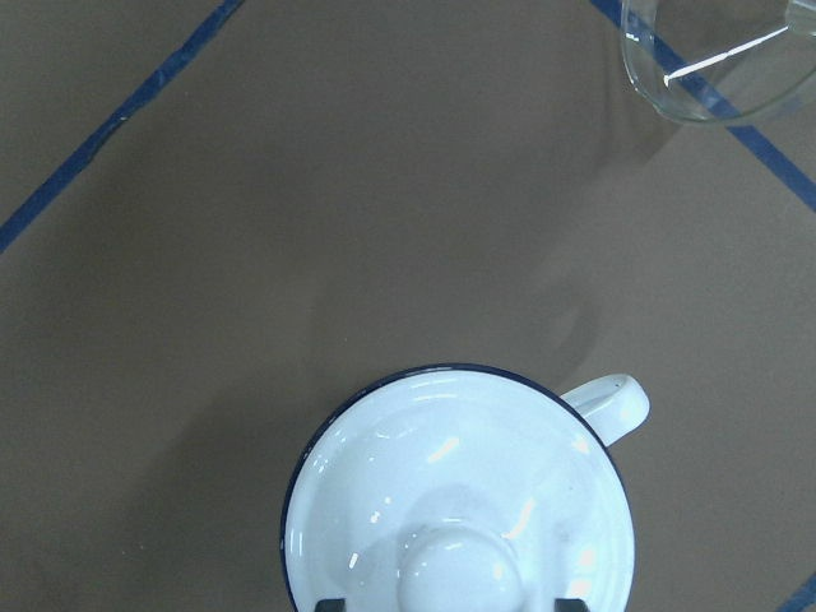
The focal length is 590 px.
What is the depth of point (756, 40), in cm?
28.3
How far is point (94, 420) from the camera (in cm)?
29.5
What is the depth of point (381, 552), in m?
0.170
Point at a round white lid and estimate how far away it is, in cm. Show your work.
Position in the image: (459, 491)
Edges: (288, 488), (624, 488)
Apparent size = 624 - 288 = 336 px
Actual size ≈ 10.2 cm
Distance from the camera = focal length * actual size / apparent size = 590 * 10.2 / 336 = 17.9 cm
